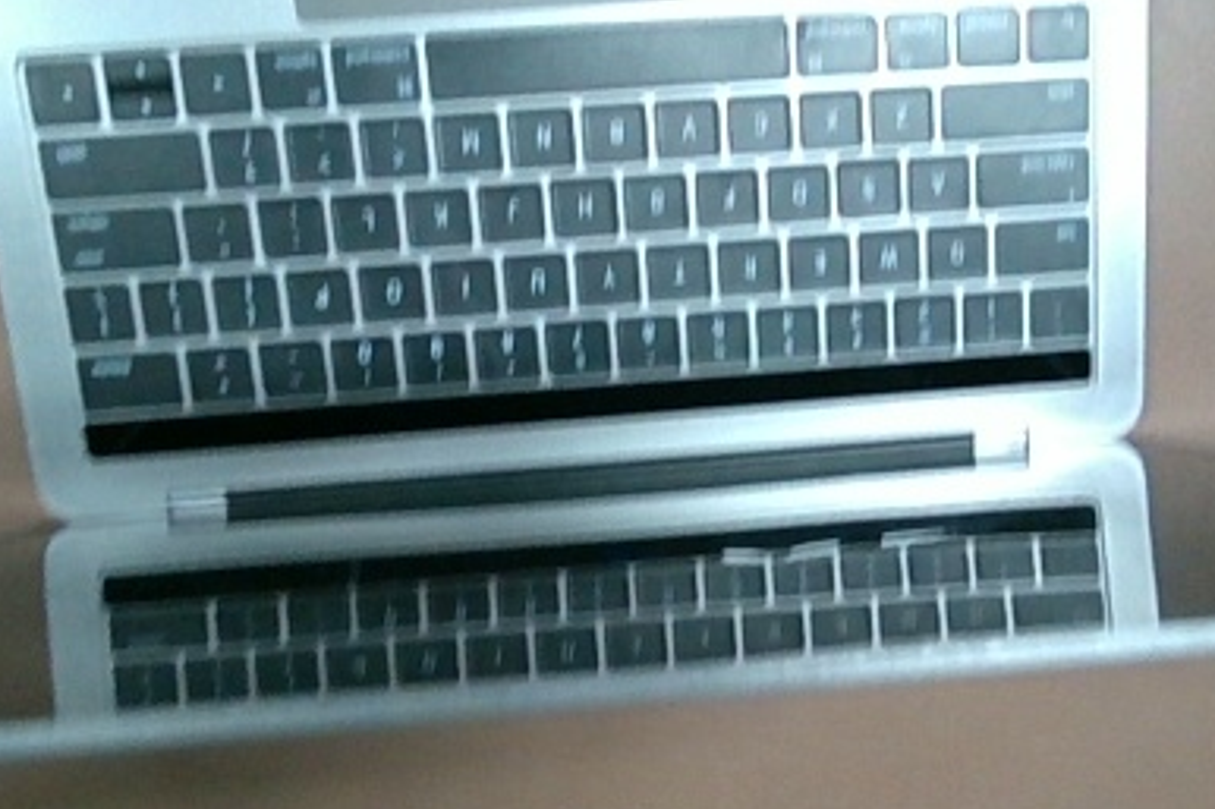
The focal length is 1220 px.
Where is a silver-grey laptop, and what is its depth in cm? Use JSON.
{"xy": [533, 89], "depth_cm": 31.2}
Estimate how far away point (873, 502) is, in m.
0.335
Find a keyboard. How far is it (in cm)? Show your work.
Location: (385, 231)
Edges: (58, 255), (1091, 179)
Size in pixels = sqrt((1091 - 58)^2 + (255 - 179)^2) = 1036 px
True size: about 27.2 cm
Depth = focal length * true size / size in pixels = 1220 * 27.2 / 1036 = 32.0 cm
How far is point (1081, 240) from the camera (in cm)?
33.3
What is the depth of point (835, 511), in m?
0.332
